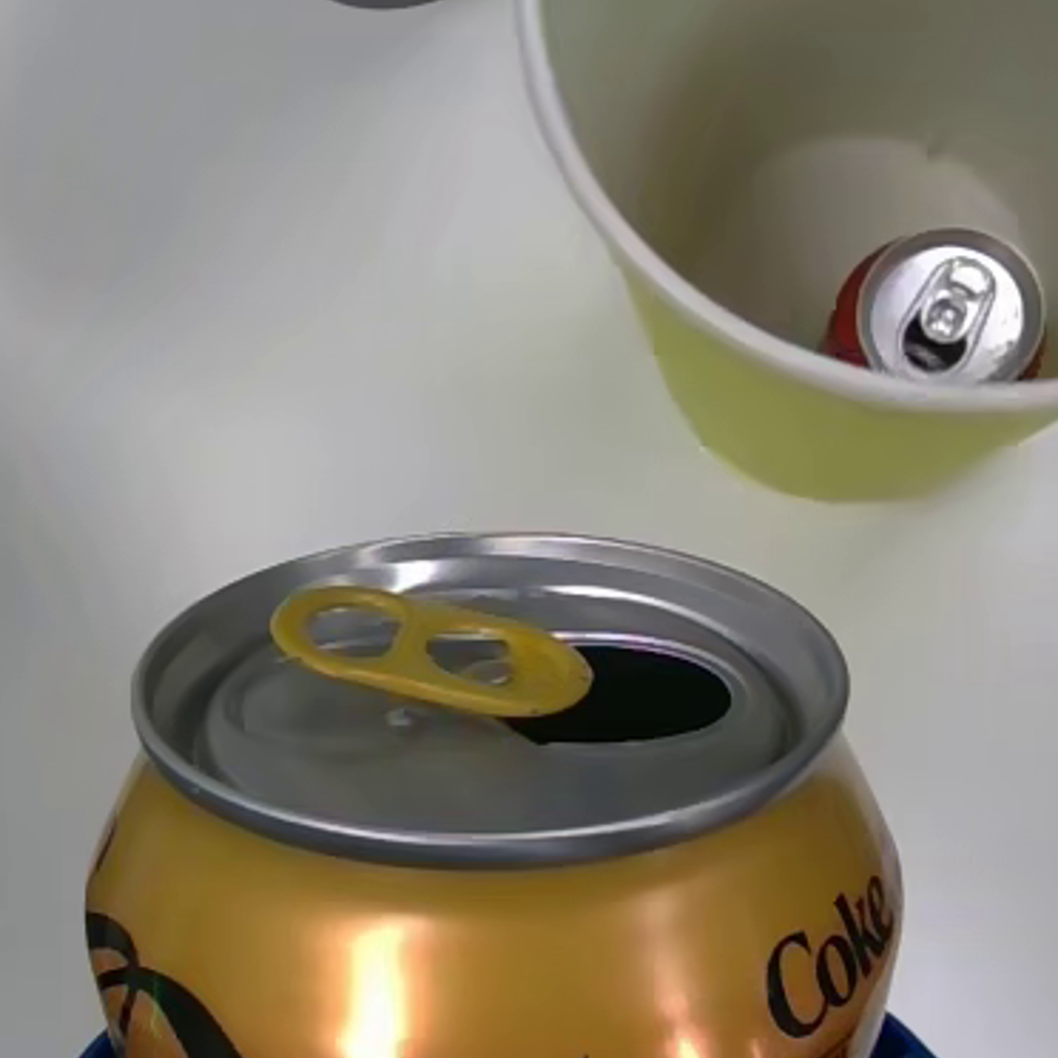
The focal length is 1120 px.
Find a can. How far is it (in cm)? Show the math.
Position in the image: (959, 308)
Edges: (839, 290), (1042, 319)
Apparent span = √((1042 − 839)² + (319 − 290)²) = 205 px
Actual span ≈ 7.3 cm
Depth = focal length × actual span / apparent span = 1120 × 7.3 / 205 = 39.9 cm
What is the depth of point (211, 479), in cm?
52.1
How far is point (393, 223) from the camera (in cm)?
52.1
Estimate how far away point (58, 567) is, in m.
0.528
